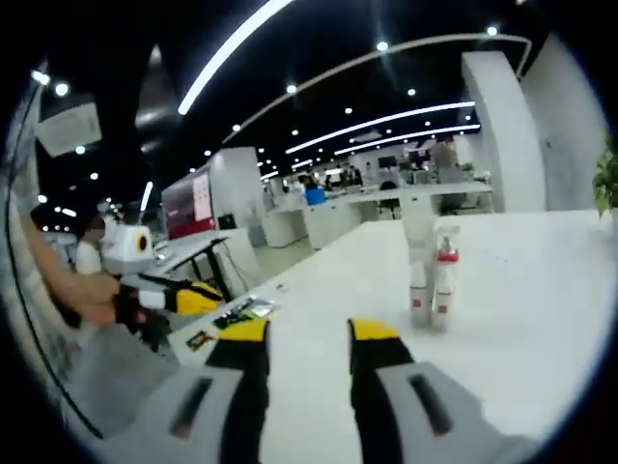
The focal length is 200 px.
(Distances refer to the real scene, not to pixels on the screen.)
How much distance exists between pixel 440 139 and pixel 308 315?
643.0 cm

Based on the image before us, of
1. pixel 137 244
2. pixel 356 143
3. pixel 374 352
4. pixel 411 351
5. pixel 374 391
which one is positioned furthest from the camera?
pixel 356 143

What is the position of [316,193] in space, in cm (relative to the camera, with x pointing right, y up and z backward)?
(10.6, 60.5, -328.6)

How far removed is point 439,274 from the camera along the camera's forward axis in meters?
0.256

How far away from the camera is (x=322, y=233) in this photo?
10.356ft

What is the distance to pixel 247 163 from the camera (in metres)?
4.726

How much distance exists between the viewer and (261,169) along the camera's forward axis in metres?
5.457

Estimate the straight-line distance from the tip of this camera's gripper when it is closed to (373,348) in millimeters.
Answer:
55

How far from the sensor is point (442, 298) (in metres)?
0.236

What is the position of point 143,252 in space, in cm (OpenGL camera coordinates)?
(-22.3, -3.0, -20.2)

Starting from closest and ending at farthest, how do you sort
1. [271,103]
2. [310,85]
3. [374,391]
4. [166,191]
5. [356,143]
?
[374,391]
[166,191]
[310,85]
[271,103]
[356,143]

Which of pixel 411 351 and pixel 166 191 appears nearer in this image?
pixel 411 351

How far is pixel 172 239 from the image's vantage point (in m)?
0.693

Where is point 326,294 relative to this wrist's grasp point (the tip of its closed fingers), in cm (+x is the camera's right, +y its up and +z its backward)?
(3.2, -10.5, -36.4)

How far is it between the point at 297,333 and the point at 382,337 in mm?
317

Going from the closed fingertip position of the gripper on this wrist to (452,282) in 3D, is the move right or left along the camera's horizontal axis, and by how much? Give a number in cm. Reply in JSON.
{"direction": "right", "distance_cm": 20.2}

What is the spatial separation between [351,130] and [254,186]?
3.169 metres

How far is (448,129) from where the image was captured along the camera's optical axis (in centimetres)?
431.8

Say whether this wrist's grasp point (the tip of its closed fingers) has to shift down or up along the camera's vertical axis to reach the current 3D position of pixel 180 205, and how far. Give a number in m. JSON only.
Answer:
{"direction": "up", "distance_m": 0.152}

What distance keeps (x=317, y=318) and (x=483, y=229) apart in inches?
28.81

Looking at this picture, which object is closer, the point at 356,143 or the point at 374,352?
the point at 374,352

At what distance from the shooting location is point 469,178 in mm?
3302

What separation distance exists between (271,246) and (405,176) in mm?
3103

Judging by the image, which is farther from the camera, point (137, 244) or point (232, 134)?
point (232, 134)

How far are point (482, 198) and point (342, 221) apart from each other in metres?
3.076

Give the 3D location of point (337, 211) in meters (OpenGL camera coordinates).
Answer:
(0.399, 0.280, -2.889)

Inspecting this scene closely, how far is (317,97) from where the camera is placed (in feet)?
11.004
